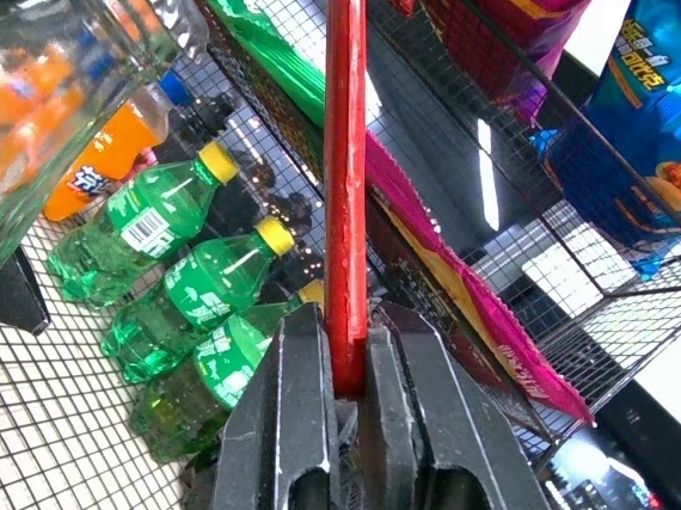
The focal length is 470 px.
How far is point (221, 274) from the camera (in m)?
0.328
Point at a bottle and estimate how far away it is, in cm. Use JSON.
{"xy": [215, 282], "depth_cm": 32.6}
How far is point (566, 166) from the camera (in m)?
0.323
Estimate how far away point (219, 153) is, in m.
0.335
